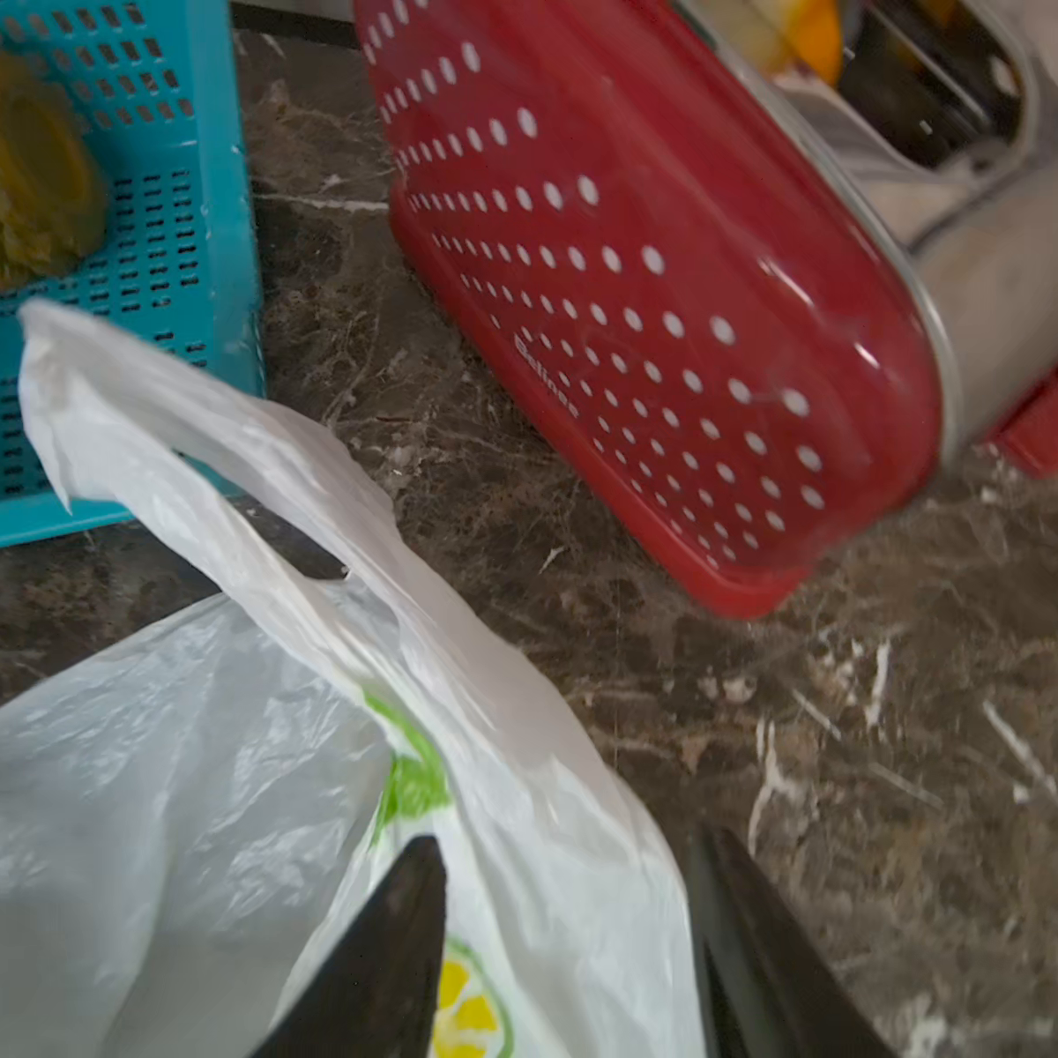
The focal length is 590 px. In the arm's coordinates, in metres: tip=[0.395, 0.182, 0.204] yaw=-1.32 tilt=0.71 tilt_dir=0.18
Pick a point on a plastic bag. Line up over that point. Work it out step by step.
Plastic bag: pixel (241, 843)
Going straight down, the gripper lands at: (549, 744)
Offset right in the picture ~ -0.130 m
Offset up in the picture ~ -0.035 m
Picture right, in the arm's axes = (cos(yaw), sin(yaw)) = (cos(-1.32), sin(-1.32)) = (0.248, -0.969)
Picture up, in the arm's axes = (-sin(yaw), cos(yaw)) = (0.969, 0.248)
Move = offset right * picture right + offset up * picture up = -0.130 * (0.248, -0.969) + (-0.035) * (0.969, 0.248) = (-0.066, 0.117) m
New position = tip + move = (0.395, 0.182) + (-0.066, 0.117) = (0.329, 0.299) m
Distance to move = sqrt((-0.066)**2 + 0.117**2) = 0.134 m
Lined up to begin with (within 0.02 m)? 0.134 >= 0.02, so no
